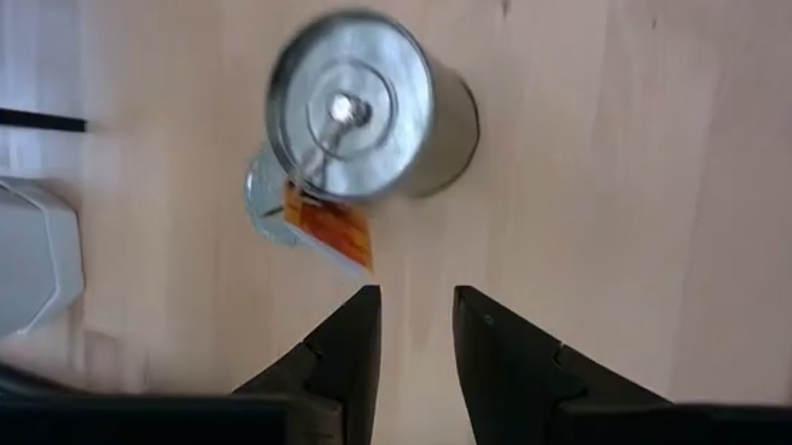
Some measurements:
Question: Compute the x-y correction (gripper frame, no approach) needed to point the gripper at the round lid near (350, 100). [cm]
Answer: left: 1.9 centimetres, up: 4.0 centimetres

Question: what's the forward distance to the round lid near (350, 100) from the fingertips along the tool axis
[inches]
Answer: 3.6 inches

